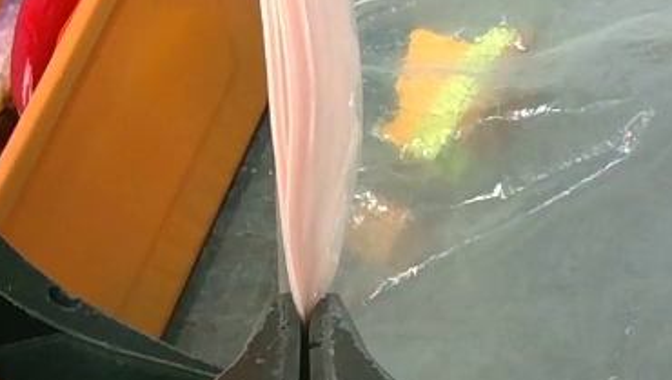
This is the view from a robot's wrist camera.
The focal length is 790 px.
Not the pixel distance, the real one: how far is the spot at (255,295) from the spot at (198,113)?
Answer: About 10.7 cm
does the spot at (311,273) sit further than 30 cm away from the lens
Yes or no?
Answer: No
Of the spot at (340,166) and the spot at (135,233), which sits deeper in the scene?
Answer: The spot at (135,233)
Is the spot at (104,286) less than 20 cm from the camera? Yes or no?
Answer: No
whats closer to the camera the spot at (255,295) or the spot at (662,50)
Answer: The spot at (662,50)
